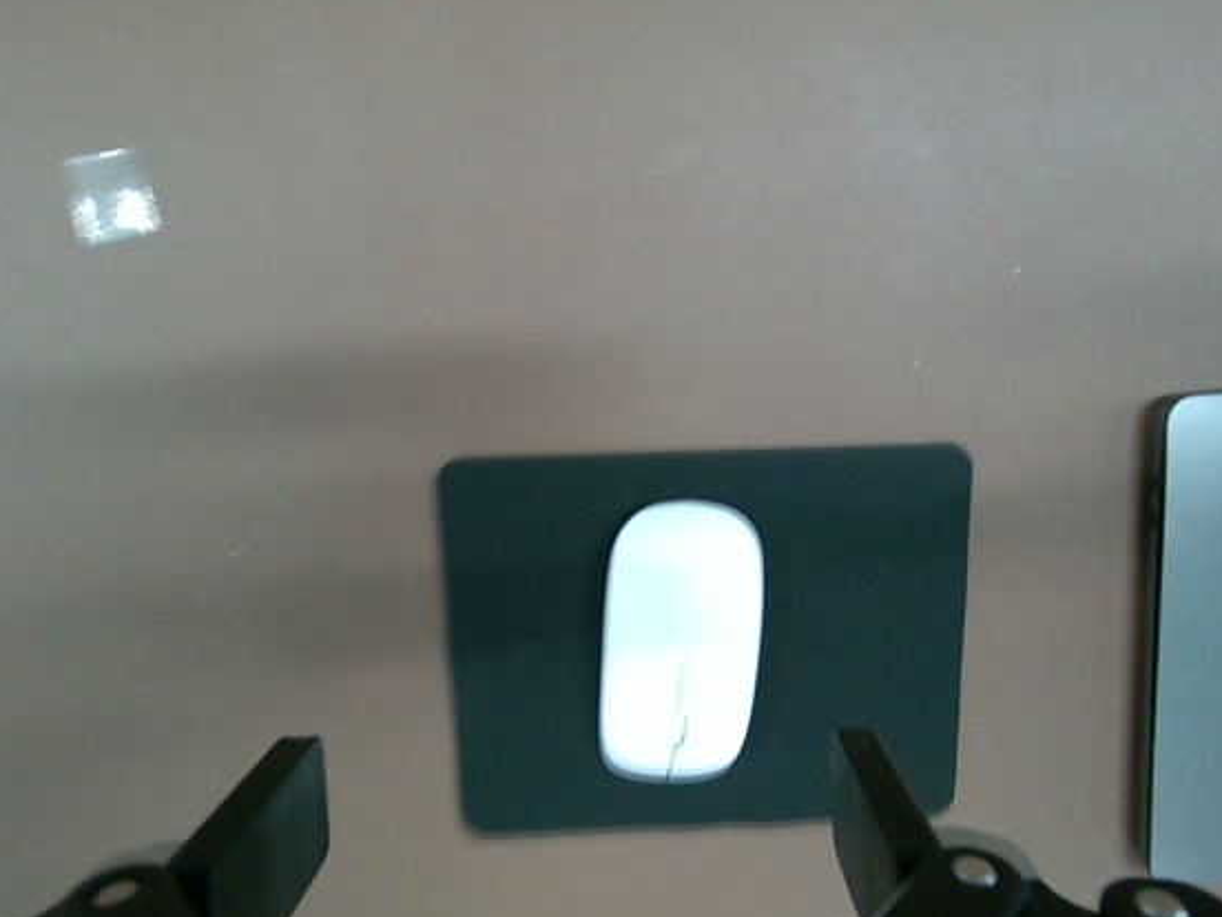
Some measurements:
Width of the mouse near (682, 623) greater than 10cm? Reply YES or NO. NO
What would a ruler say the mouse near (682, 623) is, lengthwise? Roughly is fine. around 12cm
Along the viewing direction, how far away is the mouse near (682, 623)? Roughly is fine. Roughly 32cm.
